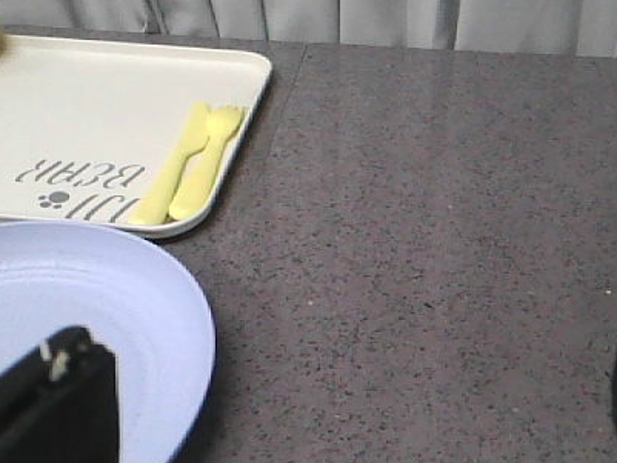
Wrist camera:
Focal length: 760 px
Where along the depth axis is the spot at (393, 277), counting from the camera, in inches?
17.9
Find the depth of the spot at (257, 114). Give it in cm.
61.4
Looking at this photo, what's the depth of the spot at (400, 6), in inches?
27.8
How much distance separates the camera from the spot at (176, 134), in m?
0.584
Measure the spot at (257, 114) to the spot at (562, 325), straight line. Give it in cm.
30.3
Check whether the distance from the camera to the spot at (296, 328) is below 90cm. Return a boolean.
True
